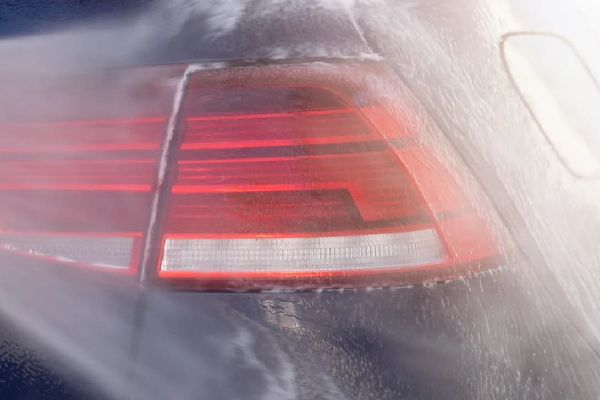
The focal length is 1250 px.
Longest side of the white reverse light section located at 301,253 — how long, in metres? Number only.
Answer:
0.203
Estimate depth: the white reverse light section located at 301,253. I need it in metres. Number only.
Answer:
0.908
